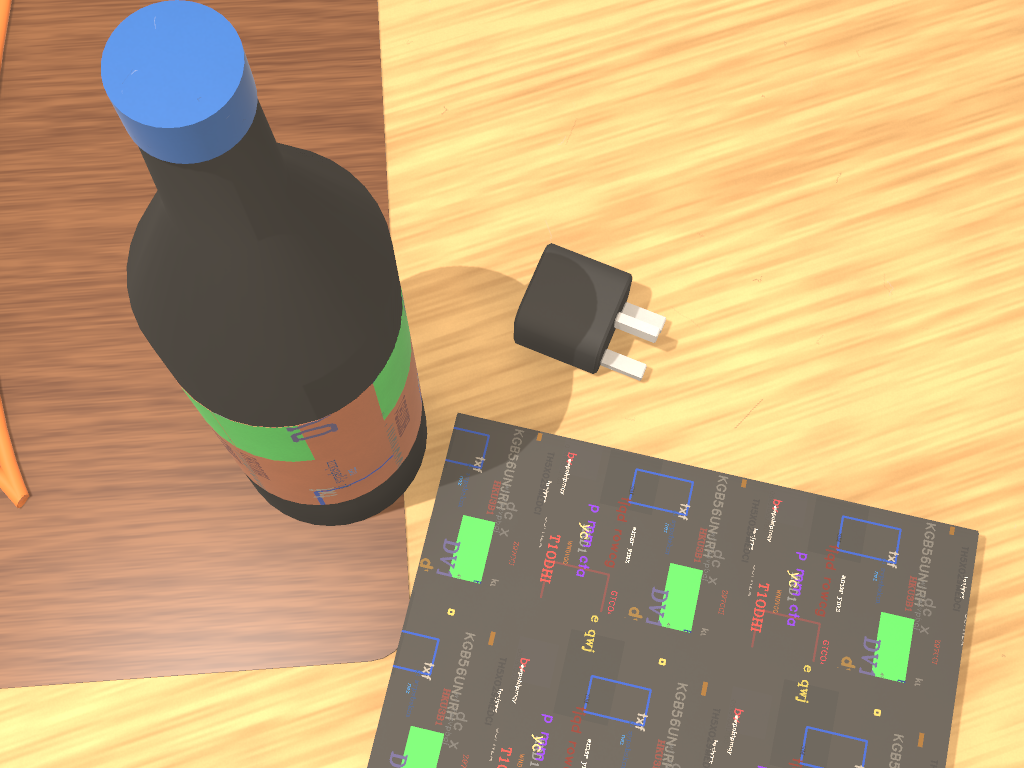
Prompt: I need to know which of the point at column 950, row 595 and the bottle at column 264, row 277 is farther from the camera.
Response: the point at column 950, row 595

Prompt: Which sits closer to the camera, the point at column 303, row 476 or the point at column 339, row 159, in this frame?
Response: the point at column 303, row 476

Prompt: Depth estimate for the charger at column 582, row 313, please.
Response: 22.6 in

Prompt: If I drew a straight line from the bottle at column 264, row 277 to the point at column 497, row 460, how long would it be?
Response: 8.6 in

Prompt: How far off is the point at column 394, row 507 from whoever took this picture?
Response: 23.0 in

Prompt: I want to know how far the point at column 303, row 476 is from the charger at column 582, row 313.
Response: 5.4 in

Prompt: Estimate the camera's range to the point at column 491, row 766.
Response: 21.3 in

